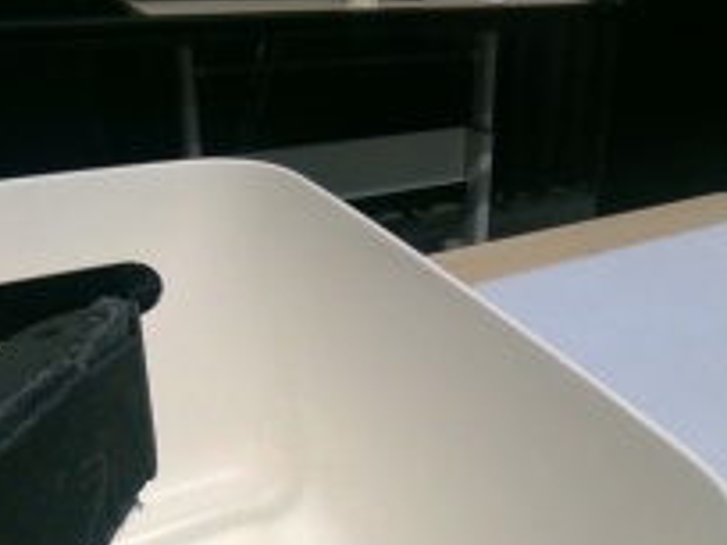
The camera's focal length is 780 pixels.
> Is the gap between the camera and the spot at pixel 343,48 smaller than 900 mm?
No
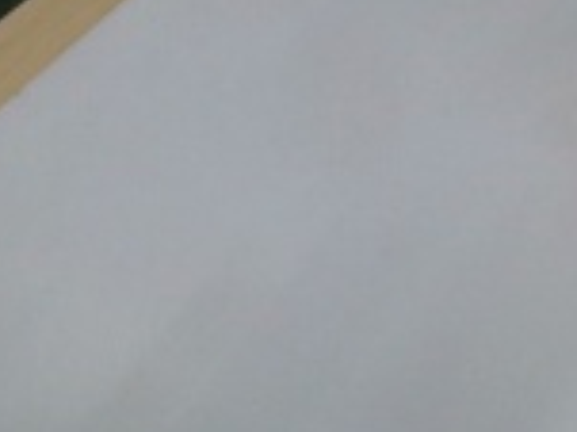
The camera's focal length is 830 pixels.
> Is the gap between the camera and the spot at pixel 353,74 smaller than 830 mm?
Yes
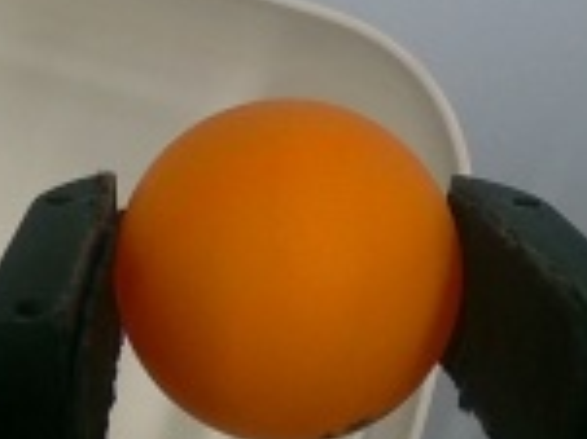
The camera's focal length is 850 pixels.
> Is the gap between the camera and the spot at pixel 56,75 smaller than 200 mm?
No
